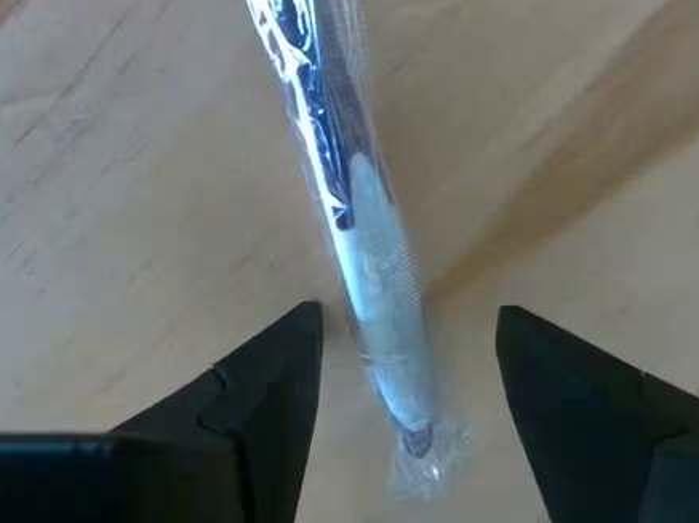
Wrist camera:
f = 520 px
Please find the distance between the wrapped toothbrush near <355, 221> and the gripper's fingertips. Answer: 26 mm
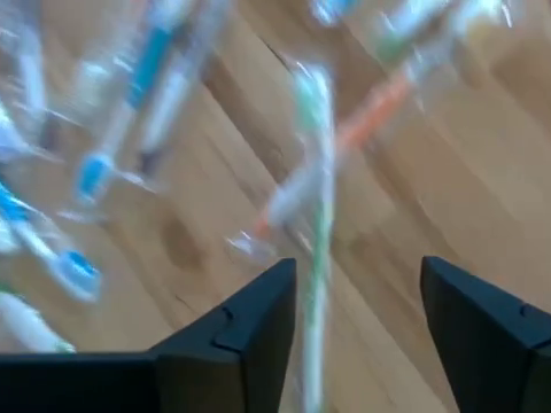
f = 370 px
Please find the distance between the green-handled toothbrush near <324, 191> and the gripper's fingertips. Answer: 96 mm
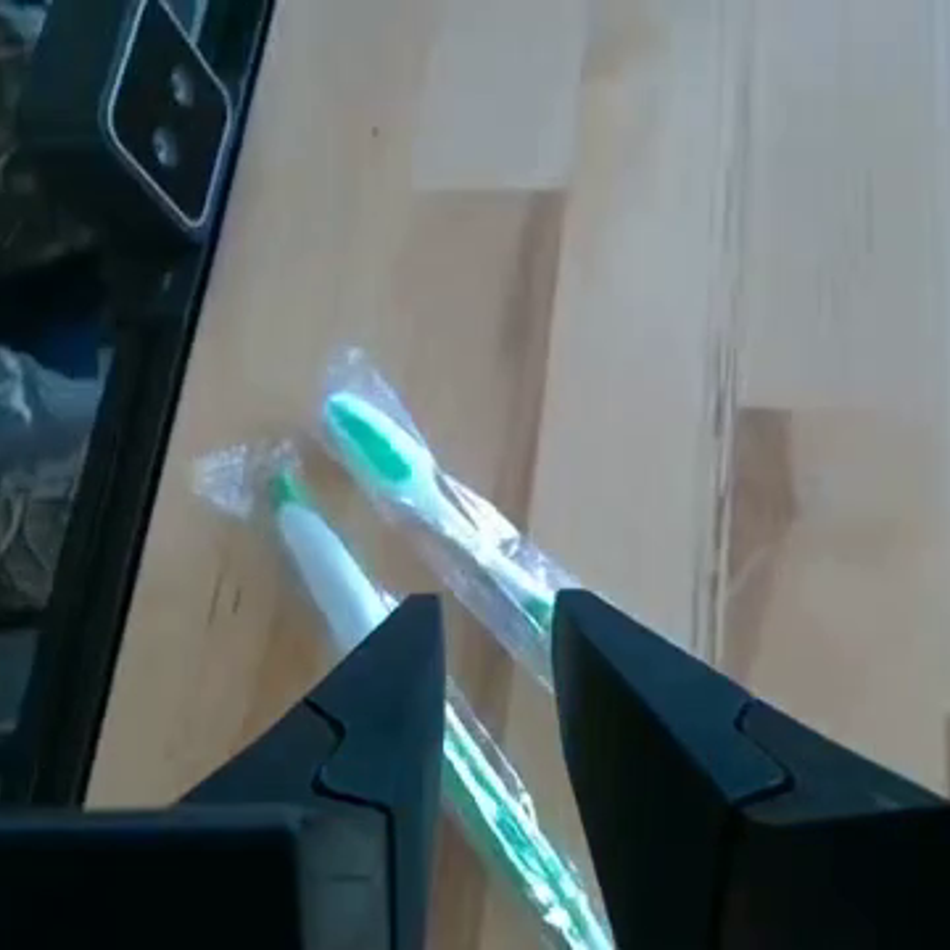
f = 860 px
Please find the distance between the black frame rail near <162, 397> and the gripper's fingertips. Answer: 143 mm
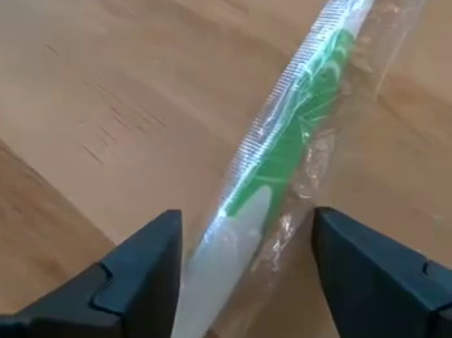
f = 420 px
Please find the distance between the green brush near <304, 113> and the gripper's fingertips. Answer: 33 mm
